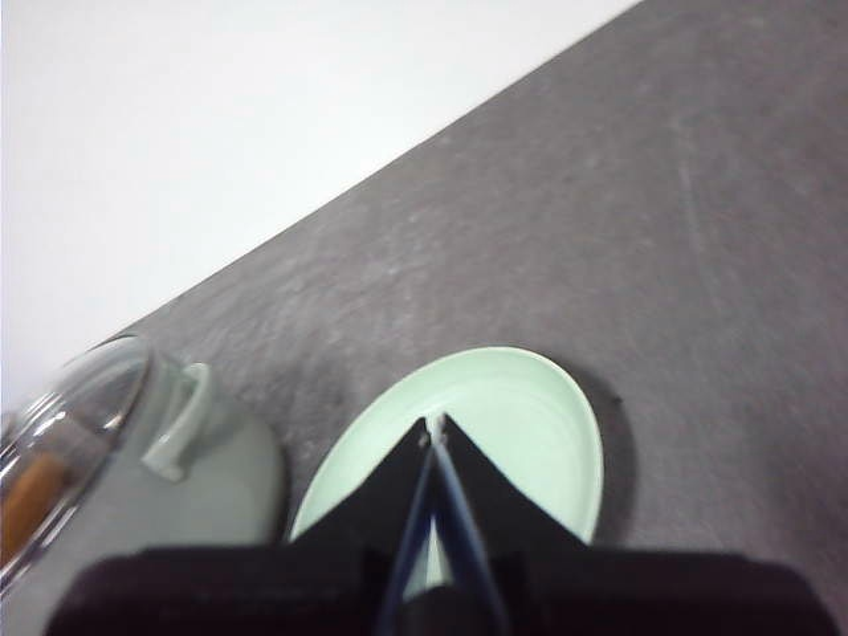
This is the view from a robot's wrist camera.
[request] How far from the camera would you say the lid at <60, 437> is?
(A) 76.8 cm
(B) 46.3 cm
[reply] (B) 46.3 cm
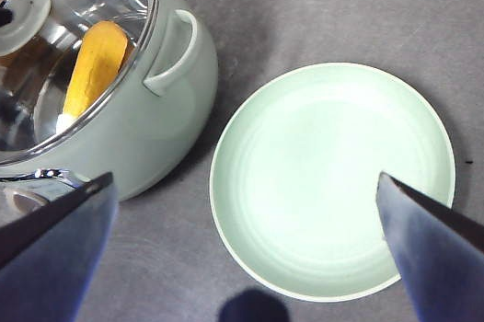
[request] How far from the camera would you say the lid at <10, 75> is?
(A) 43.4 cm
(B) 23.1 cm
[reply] (A) 43.4 cm
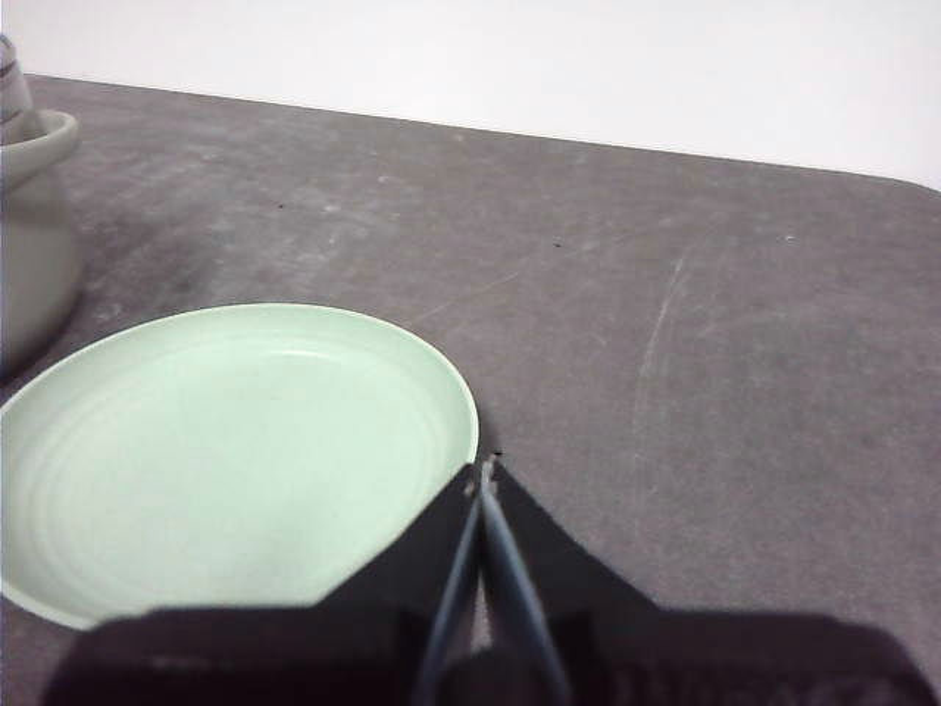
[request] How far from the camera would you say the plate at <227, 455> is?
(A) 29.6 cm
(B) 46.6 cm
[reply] (A) 29.6 cm
